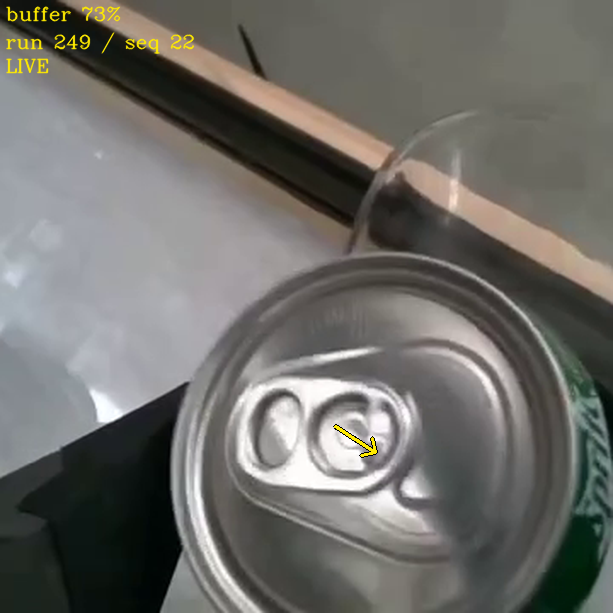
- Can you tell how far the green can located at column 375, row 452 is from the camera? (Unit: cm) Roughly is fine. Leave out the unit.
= 7
